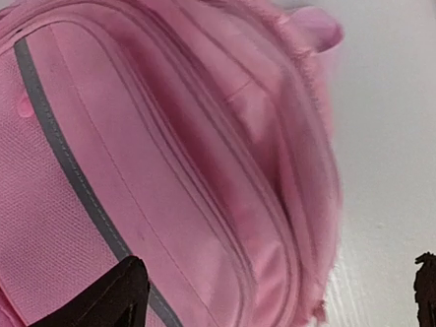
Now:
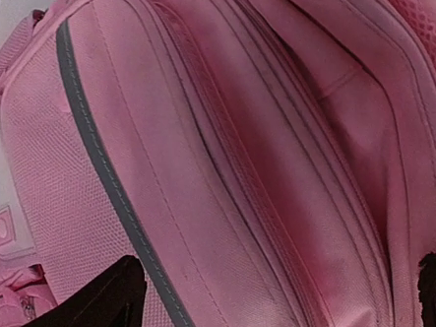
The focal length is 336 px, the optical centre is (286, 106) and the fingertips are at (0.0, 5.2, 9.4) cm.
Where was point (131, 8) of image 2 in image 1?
[89, 33]
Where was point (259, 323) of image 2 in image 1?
[205, 259]
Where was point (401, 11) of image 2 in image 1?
[281, 45]
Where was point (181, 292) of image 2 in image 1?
[138, 251]
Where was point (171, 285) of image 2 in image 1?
[129, 248]
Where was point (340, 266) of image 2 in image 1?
[253, 215]
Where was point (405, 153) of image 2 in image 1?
[292, 141]
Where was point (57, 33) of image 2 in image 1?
[15, 49]
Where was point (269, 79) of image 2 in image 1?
[194, 88]
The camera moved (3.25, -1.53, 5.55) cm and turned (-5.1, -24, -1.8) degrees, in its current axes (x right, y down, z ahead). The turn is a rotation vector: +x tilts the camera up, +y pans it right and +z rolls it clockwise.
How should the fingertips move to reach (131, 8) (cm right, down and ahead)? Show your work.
Same point in image 1: (89, 33)
Lens distortion: too large to triangulate
Estimated depth ≈ 13.1 cm
Right of the camera ≈ -6.7 cm
Down from the camera ≈ -4.2 cm
Offset = (right, down, depth) - fingertips = (-6.7, -4.2, 13.1) - (0.0, 5.2, 9.4) = (-6.7, -9.4, 3.7) cm
Between the fingers? no
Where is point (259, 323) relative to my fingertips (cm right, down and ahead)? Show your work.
Same point in image 1: (205, 259)
Lens distortion: too large to triangulate
Estimated depth ≈ 10.2 cm
Right of the camera ≈ -0.9 cm
Down from the camera ≈ 7.7 cm
Offset = (right, down, depth) - fingertips = (-0.9, 7.7, 10.2) - (0.0, 5.2, 9.4) = (-0.9, 2.5, 0.8) cm
Between the fingers? no
